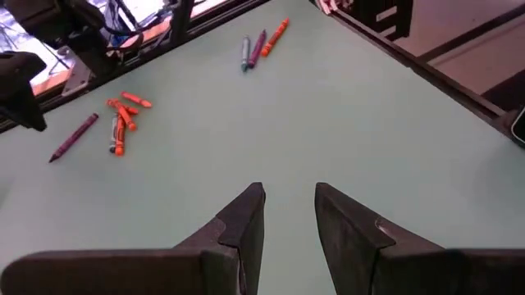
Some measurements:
[request] If the wrist camera rolled 180 degrees about its lens axis, on which side of the teal-tipped crayon at (x=247, y=38) would the purple crayon at (x=93, y=117) appear, left or right?
(A) left
(B) right
[reply] B
[request] Which side of the teal-tipped crayon at (x=247, y=38), right or left in the camera view, faces away from the purple crayon at (x=93, y=117)?
(A) right
(B) left
[reply] A
